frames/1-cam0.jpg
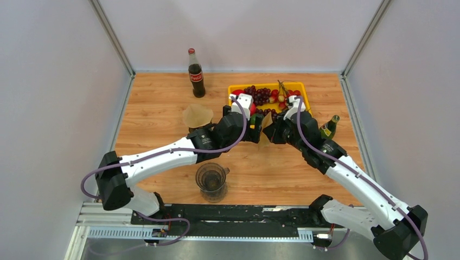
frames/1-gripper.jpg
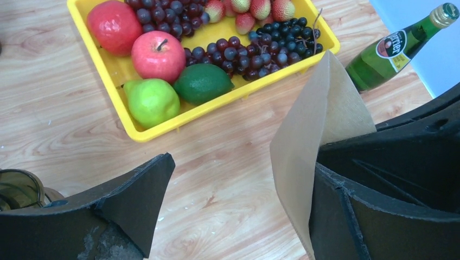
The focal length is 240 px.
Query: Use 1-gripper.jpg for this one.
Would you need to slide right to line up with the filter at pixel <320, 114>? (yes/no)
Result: Yes.
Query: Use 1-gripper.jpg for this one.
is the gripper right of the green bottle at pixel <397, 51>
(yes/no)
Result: No.
